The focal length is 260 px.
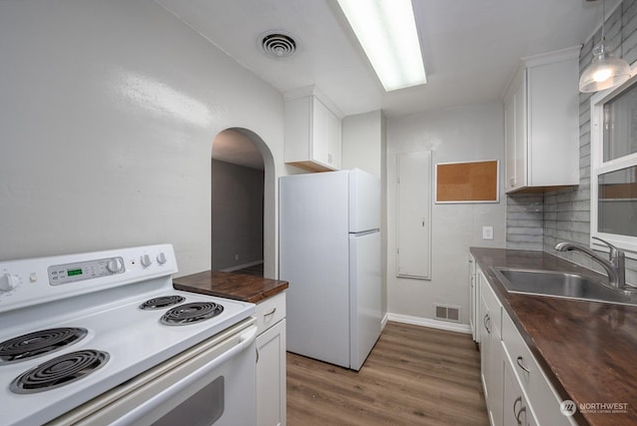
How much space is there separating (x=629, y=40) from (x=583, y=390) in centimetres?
174

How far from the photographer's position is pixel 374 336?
2455mm

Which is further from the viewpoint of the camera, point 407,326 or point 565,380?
point 407,326

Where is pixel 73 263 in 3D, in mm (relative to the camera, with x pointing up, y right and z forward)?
(-193, -944, 1001)

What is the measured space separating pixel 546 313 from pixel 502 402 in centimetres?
52

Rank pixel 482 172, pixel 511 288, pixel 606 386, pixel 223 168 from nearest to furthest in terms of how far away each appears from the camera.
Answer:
pixel 606 386
pixel 511 288
pixel 482 172
pixel 223 168

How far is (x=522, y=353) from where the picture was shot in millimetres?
888

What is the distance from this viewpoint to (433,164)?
2.88 m

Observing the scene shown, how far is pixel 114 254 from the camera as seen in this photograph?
3.72 feet

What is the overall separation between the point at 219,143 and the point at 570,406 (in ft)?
14.7

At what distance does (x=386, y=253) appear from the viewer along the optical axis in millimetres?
3043

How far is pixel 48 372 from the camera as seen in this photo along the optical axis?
2.07 ft

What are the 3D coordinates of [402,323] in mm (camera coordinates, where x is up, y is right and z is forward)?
(-1267, 964, 2986)

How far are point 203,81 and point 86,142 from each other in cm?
80

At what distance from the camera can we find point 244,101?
1.97m

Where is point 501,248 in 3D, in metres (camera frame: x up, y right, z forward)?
(-0.35, 1.85, 2.62)

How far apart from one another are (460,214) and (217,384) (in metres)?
2.70

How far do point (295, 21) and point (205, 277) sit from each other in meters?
1.59

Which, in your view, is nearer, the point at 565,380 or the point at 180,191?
the point at 565,380

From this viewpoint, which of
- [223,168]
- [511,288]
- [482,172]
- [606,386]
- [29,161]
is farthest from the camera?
[223,168]

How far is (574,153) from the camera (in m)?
1.79

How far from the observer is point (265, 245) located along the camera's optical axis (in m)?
2.42

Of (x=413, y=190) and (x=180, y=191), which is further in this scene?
(x=413, y=190)
